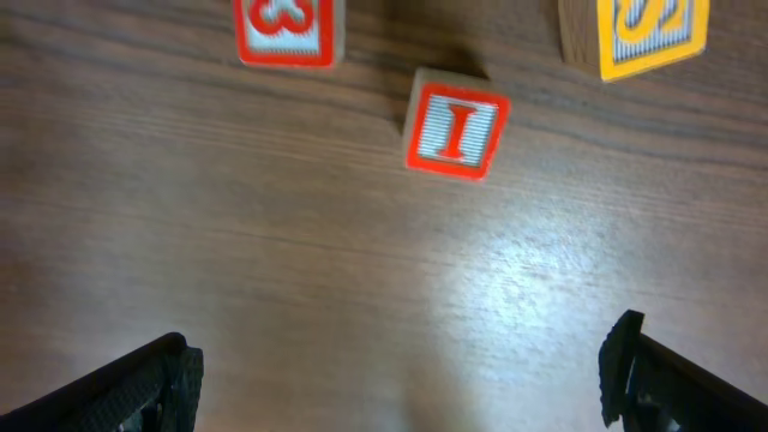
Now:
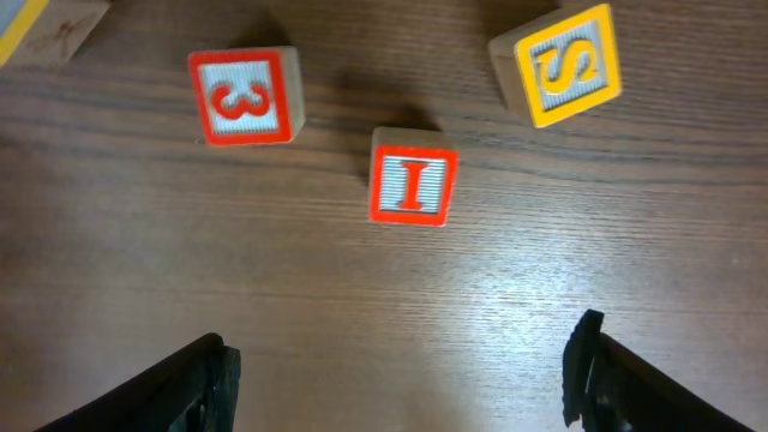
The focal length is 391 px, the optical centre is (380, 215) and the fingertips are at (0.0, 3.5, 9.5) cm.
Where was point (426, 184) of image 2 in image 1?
[472, 130]
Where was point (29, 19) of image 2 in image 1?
out of view
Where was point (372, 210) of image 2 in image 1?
[409, 155]
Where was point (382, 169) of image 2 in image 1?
[426, 110]
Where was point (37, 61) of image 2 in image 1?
out of view
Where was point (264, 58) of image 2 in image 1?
out of view
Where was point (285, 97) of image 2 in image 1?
[331, 15]
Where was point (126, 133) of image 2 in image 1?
[149, 46]
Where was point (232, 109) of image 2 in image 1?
[270, 23]
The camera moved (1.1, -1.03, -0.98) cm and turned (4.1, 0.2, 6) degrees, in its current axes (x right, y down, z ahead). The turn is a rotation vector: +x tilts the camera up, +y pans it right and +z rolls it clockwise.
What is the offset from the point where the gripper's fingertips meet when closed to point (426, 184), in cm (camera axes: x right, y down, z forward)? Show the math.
Match in image 1: (472, 130)
Lens distortion: small
With the camera's turn undone = (472, 130) rotated by (-4.1, -0.2, -6) degrees = (462, 150)
Parallax in x = 462 - 426 = 36 px
Pixels from centre = 462 - 380 = 82 px
Depth = (focal length * move right - pixels from centre * move ahead) / parallax = (391 * 1.1 - 82 * (-0.98)) / 36 = (430.1 - (-80.36)) / 36 = 510.46 / 36 = 14.2 cm
Right of the camera = (x - centre x) * depth / focal length = (426 - 380) * 14.2 / 391 = 1.7 cm
Down from the camera = (y - centre y) * depth / focal length = (184 - 215) * 14.2 / 391 = -1.1 cm
From the fingertips = (right, down, depth) - fingertips = (1.7, -1.1, 14.2) - (0.0, 3.5, 9.5) = (1.7, -4.6, 4.7) cm
Is that point where the fingertips would close? no
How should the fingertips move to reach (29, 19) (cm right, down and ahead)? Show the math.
Match in image 1: out of view, so can't triangulate
Estimated depth: about 11.6 cm
Right of the camera = (x - centre x) * depth / focal length = (29 - 380) * 11.6 / 391 = -10.4 cm
Down from the camera = (y - centre y) * depth / focal length = (19 - 215) * 11.6 / 391 = -5.8 cm
From the fingertips = (right, down, depth) - fingertips = (-10.4, -5.8, 11.6) - (0.0, 3.5, 9.5) = (-10.4, -9.3, 2.1) cm
Is that point where the fingertips would close? no
